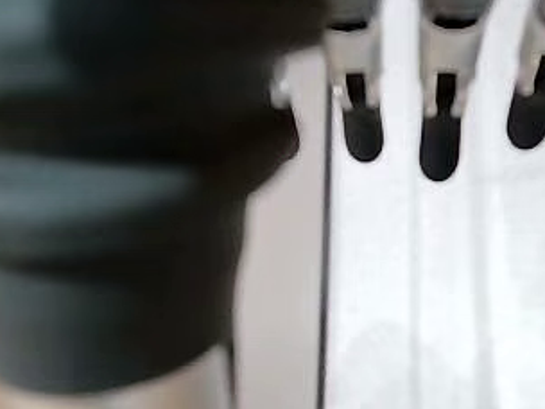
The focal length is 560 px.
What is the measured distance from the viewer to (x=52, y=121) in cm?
9.1

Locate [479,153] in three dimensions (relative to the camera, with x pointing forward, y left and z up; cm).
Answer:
(80.6, -30.0, 7.6)

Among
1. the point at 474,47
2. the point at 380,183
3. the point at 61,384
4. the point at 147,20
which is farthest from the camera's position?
the point at 380,183

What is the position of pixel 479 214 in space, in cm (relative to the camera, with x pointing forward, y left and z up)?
(76.7, -28.9, -1.1)

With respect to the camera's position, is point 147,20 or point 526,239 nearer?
point 147,20

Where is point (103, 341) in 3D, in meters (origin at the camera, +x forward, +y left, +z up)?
(0.112, 0.032, -0.027)

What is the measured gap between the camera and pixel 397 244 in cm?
85.4

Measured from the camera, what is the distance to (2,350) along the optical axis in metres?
0.115

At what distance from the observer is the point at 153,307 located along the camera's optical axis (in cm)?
11.3

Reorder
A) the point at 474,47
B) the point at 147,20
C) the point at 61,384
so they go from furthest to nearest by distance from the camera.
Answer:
the point at 474,47
the point at 61,384
the point at 147,20

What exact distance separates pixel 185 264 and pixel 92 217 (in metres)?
0.020

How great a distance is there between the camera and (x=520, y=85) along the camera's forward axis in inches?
6.70

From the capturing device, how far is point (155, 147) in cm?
9.7

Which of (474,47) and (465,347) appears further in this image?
(465,347)

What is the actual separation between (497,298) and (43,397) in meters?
0.677

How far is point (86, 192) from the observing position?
0.097m

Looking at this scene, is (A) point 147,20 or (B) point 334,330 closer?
(A) point 147,20

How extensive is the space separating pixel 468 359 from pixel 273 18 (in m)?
0.691

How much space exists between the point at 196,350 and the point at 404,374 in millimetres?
696

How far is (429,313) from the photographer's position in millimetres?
765

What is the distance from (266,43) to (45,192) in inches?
1.64

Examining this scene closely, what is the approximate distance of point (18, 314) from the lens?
0.358 ft

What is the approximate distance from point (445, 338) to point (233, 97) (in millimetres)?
705
